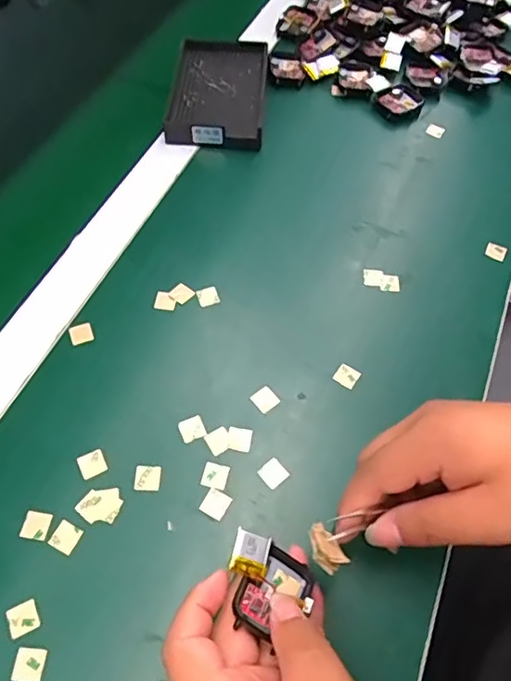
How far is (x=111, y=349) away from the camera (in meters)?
0.386

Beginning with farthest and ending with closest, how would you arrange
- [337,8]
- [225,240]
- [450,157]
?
[337,8] → [450,157] → [225,240]

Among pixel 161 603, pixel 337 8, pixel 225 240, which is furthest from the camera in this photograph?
pixel 337 8

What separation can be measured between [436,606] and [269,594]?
104mm

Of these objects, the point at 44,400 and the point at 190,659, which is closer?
the point at 190,659

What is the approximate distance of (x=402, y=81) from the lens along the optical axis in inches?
21.39

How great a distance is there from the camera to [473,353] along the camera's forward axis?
1.301 ft

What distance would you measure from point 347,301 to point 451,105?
0.274m

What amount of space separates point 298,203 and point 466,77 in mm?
247

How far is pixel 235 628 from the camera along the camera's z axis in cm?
26.5

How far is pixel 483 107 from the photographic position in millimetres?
542

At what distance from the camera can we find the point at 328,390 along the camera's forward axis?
0.378 m

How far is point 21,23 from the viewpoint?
1.229 meters

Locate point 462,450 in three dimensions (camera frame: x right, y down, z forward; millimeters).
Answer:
(102, 54, 263)

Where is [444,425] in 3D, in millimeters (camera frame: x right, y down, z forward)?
(98, 44, 275)

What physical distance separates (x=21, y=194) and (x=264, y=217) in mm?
293

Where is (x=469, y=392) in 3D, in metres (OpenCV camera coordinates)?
(0.152, 0.037, 0.377)

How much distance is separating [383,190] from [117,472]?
1.068ft

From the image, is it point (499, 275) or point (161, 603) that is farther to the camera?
point (499, 275)

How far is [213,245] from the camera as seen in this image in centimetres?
44.5

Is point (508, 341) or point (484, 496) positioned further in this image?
point (508, 341)

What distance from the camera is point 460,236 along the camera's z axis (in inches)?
17.77

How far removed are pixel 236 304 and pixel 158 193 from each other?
0.437 ft
